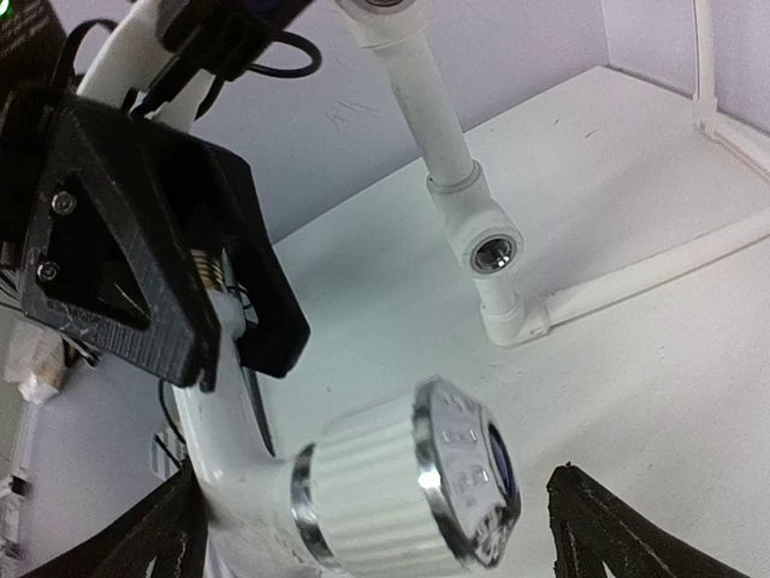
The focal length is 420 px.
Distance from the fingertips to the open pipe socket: 162 mm.
